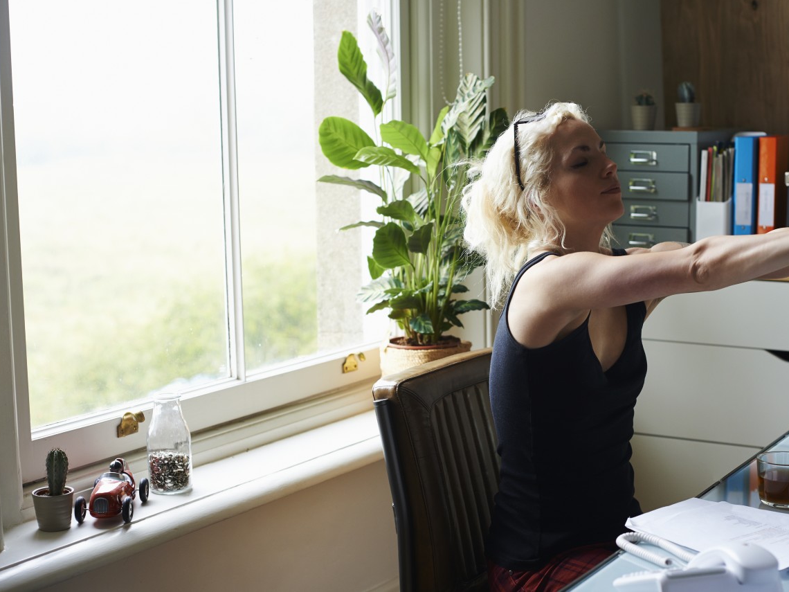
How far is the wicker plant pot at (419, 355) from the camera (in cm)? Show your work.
Edge pixels: (381, 370), (470, 342)
Real size ≈ 22.9 cm
Size in the image = √((470 − 381)² + (370 − 342)²) = 93 px
Focal length ≈ 920 px
Depth = focal length × real size ÷ size in the image = 920 × 22.9 ÷ 93 = 226.5 cm
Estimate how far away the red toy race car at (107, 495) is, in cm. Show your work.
Edge pixels: (129, 470), (78, 522)
Real size ≈ 13.2 cm
Size in the image = √((129 − 78)² + (522 − 470)²) = 73 px
Depth = focal length × real size ÷ size in the image = 920 × 13.2 ÷ 73 = 166.4 cm
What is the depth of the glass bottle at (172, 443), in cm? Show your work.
Edge pixels: (167, 393), (170, 494)
Real size ≈ 19.7 cm
Size in the image = √((170 − 167)² + (494 − 393)²) = 101 px
Depth = focal length × real size ÷ size in the image = 920 × 19.7 ÷ 101 = 179.4 cm
